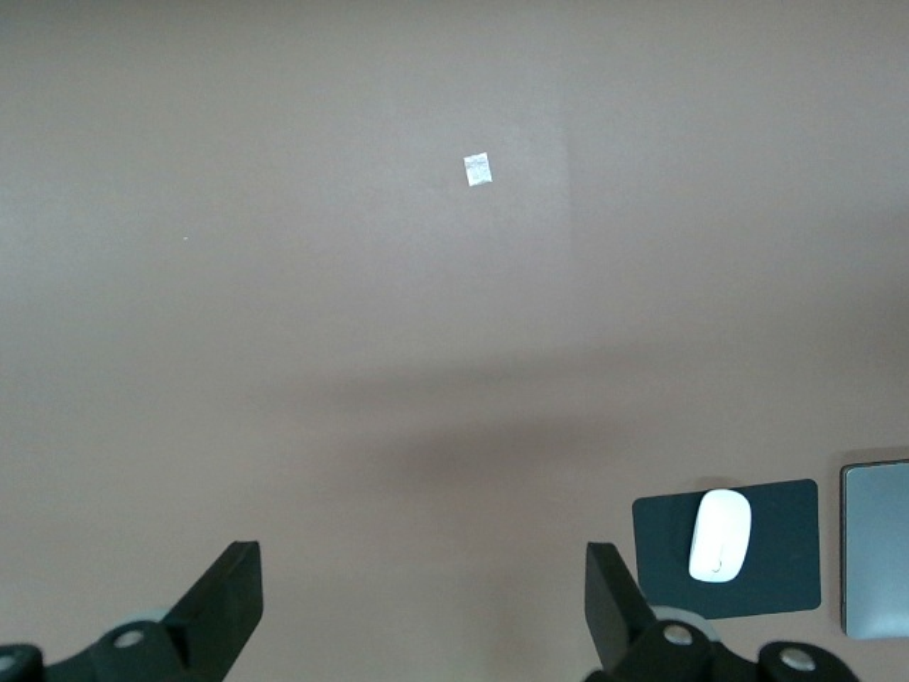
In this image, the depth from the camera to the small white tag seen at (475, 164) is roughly 0.569 m.
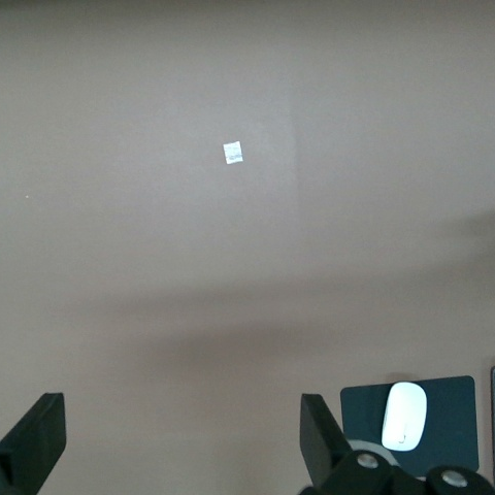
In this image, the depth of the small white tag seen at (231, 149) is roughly 0.593 m.
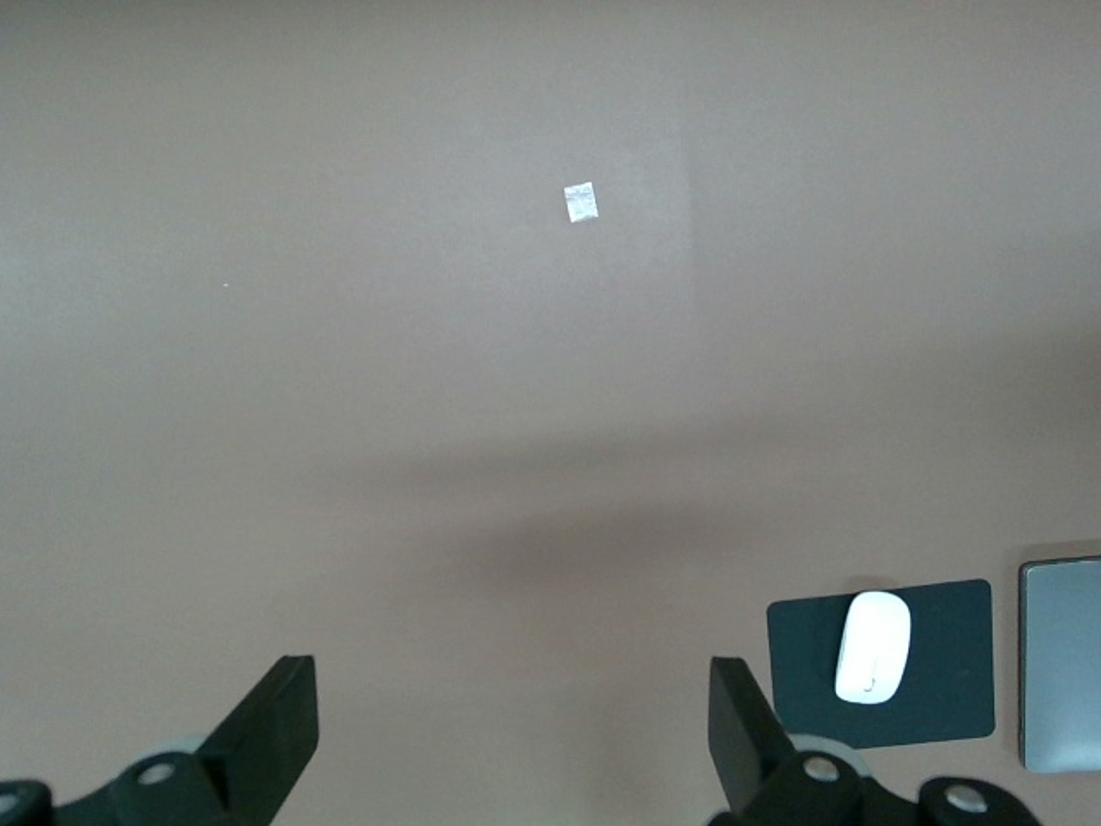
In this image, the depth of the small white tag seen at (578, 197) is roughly 0.567 m.
